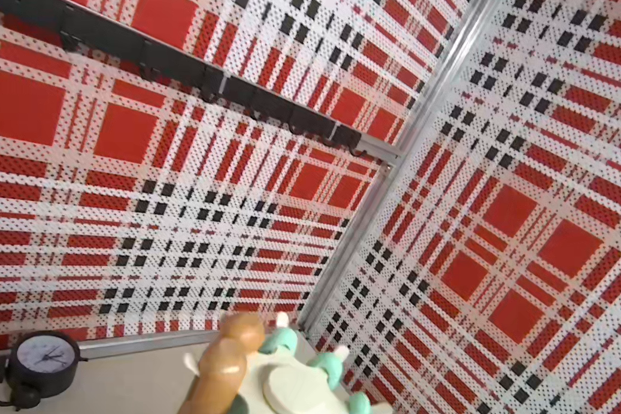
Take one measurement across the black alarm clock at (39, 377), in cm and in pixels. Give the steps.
Actual size ≈ 8.3 cm
Endpoints: (12, 348), (55, 395)
Size in the image = √((55 - 12)² + (395 - 348)²) = 64 px
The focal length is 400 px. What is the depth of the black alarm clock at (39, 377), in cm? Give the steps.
Depth = focal length × actual size / size in the image = 400 × 8.3 / 64 = 51.9 cm
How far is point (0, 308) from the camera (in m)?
0.590
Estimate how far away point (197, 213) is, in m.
0.692
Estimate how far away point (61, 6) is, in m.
0.385
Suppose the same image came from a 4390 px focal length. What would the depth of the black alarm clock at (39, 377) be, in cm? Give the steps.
Depth = focal length × actual size / size in the image = 4390 × 8.3 / 64 = 569.3 cm
